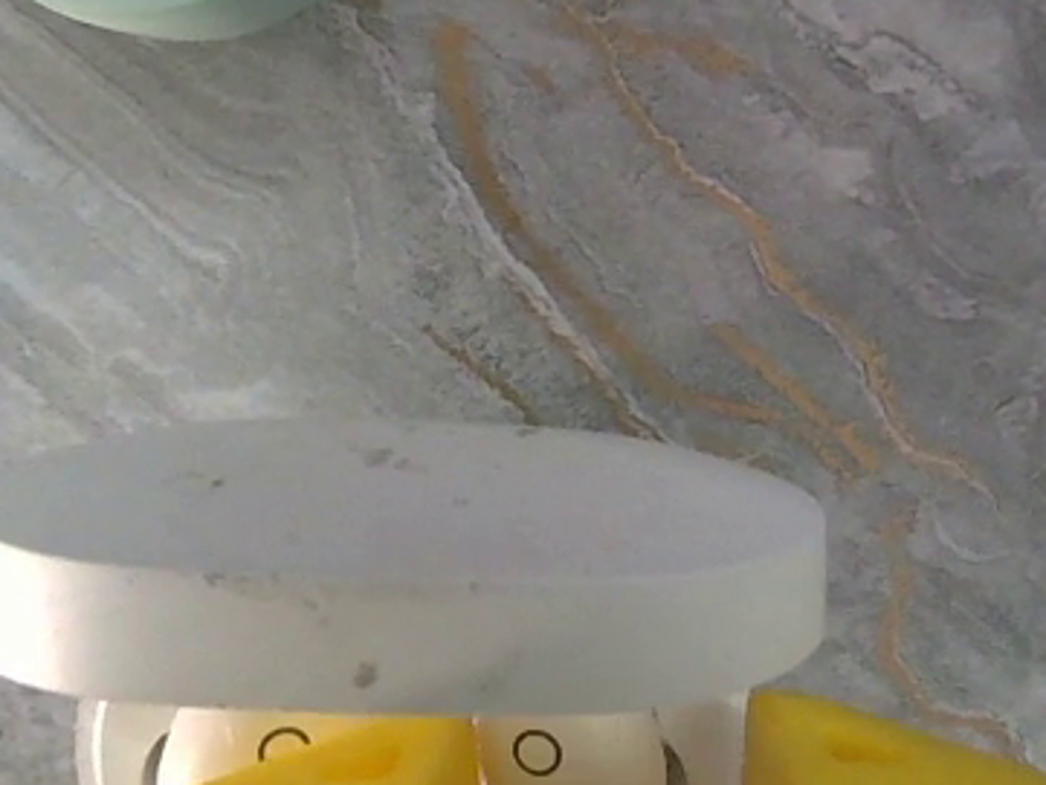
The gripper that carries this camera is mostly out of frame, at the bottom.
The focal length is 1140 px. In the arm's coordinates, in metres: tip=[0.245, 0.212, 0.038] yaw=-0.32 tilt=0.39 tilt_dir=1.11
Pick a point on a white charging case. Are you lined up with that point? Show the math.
White charging case: pixel (383, 566)
Going straight down, the gripper lands at: (613, 751)
Offset right in the picture ≈ -0.014 m
Offset up in the picture ≈ 0.024 m
Picture right, in the arm's axes = (cos(yaw), sin(yaw)) = (cos(-0.32), sin(-0.32)) = (0.949, -0.315)
Picture up, in the arm's axes = (-sin(yaw), cos(yaw)) = (0.315, 0.949)
Move = offset right · picture right + offset up · picture up = -0.014 · (0.949, -0.315) + 0.024 · (0.315, 0.949) = (-0.006, 0.027) m
New position = tip + move = (0.245, 0.212) + (-0.006, 0.027) = (0.239, 0.239) m
Length of the move = √((-0.006)² + 0.027²) = 0.028 m
Lined up (within 0.02 m)? 0.028 ≥ 0.02, so no
